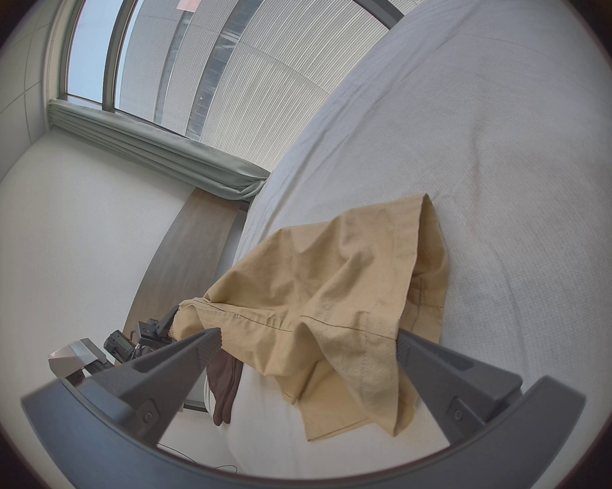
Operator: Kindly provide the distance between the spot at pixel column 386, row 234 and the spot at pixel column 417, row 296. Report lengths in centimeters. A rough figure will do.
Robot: 6 centimeters
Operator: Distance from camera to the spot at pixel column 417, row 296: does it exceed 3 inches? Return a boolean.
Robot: true
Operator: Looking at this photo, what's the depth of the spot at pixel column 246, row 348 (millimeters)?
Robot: 209 millimeters
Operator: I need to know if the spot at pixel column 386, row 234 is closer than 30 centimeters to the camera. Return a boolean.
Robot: true
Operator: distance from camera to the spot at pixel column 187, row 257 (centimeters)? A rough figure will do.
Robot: 96 centimeters
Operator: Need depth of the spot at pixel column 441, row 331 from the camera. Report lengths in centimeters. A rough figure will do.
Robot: 11 centimeters
